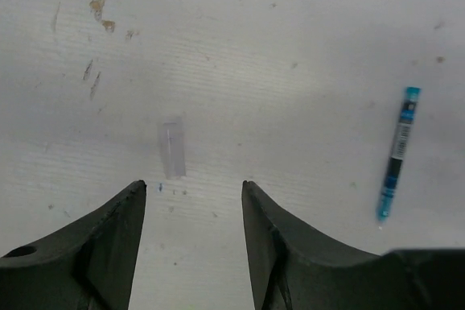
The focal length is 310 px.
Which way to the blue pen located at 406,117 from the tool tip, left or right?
Right
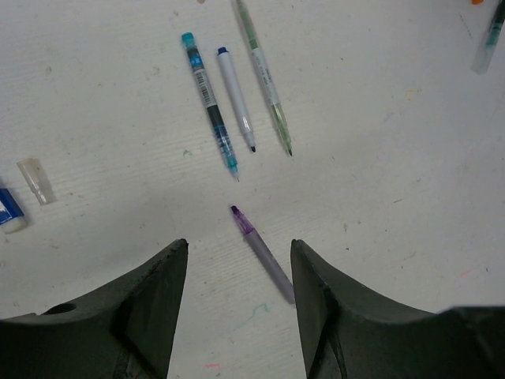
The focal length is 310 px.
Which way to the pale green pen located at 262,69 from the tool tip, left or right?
Right
